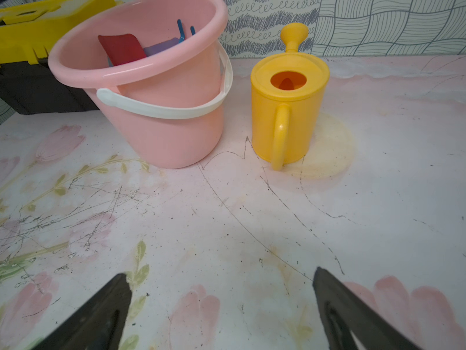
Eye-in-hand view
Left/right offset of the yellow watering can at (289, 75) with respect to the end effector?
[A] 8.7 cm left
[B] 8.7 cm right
B
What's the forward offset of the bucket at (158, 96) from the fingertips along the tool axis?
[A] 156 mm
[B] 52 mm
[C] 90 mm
A
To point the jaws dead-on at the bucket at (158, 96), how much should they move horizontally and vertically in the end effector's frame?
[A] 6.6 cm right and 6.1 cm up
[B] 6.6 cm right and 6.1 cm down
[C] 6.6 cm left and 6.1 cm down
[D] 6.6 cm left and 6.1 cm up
D
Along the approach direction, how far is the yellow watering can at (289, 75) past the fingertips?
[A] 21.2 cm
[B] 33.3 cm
A
